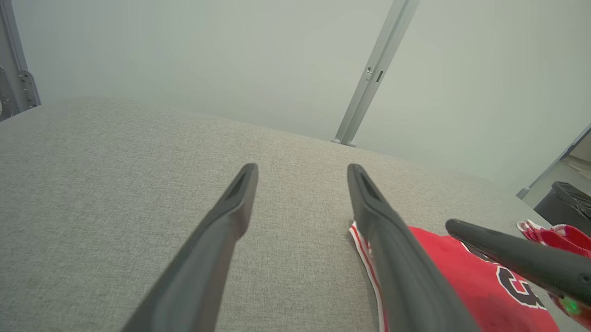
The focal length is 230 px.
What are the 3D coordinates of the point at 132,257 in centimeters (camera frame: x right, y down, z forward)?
(-13.8, 8.4, 18.2)

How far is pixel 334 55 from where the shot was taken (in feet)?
2.164

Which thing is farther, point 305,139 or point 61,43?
point 61,43

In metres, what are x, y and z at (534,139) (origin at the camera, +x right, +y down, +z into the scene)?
(1.001, -0.077, 0.895)

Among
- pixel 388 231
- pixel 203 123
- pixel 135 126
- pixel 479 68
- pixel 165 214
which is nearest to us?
pixel 388 231

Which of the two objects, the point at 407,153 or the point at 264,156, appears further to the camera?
the point at 407,153

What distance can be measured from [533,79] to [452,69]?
1.105 ft

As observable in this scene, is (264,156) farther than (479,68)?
No

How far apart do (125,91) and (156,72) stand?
12.0cm

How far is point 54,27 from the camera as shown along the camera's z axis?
550 mm

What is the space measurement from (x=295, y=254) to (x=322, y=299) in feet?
0.153

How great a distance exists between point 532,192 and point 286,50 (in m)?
1.359

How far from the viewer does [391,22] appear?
0.626 meters

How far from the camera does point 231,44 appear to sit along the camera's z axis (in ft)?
2.029

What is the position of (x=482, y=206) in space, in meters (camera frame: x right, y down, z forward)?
(0.367, 0.096, 0.430)

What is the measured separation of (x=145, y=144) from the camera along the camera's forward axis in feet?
0.987

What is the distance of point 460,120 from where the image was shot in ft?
2.694

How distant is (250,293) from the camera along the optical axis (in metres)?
0.187

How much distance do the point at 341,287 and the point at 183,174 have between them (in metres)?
0.217

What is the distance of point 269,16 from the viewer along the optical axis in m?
0.589

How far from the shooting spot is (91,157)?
0.839 ft

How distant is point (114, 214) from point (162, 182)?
5.7 centimetres

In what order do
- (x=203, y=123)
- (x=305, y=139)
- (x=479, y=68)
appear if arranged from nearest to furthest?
(x=203, y=123) → (x=305, y=139) → (x=479, y=68)
